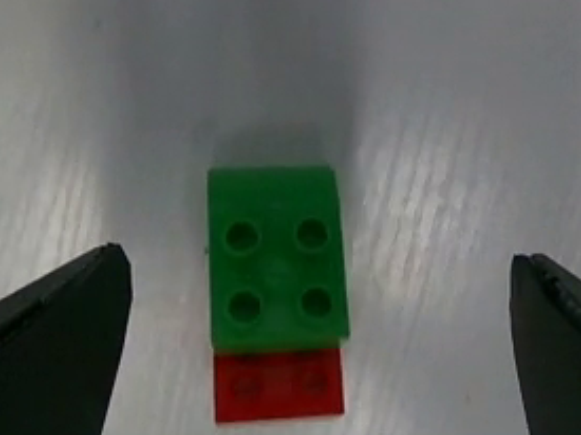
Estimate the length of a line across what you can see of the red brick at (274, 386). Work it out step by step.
Physical size ≈ 3.0 cm
Opposite edges: (213, 390), (340, 382)
Apparent size = √((340 − 213)² + (390 − 382)²) = 127 px
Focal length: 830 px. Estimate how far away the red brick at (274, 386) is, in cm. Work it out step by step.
Distance = focal length × physical size / apparent size = 830 × 3.0 / 127 = 19.6 cm
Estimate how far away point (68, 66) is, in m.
0.202
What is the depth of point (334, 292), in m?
0.186
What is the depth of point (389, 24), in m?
0.212
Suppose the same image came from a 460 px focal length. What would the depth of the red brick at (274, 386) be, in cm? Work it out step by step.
Distance = focal length × physical size / apparent size = 460 × 3.0 / 127 = 10.9 cm
